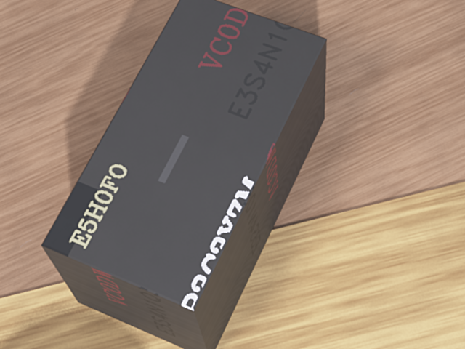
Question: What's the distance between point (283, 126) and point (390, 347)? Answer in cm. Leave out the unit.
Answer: 11.5

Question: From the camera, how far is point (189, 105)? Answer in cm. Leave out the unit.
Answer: 43.8

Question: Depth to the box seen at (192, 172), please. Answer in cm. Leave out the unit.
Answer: 42.5

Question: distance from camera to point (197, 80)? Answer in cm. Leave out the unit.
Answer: 44.3

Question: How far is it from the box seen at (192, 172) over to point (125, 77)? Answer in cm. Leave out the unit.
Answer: 12.9

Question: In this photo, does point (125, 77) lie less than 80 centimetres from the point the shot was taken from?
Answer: yes

